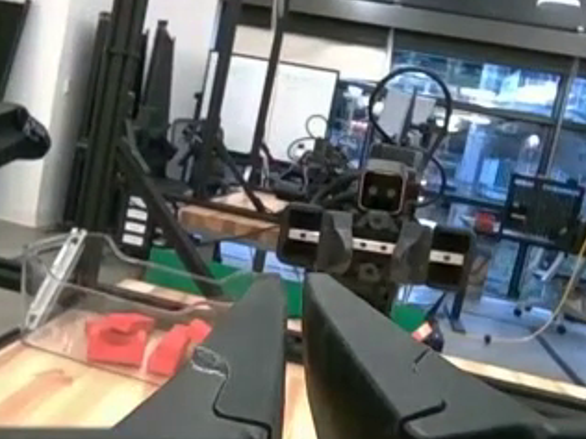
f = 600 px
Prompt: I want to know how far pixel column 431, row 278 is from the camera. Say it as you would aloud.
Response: twenty-three inches

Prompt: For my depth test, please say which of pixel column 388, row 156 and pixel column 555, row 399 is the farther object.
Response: pixel column 555, row 399

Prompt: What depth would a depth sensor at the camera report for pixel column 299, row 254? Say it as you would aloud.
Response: twenty-four inches

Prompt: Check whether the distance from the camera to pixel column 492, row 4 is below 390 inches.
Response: yes

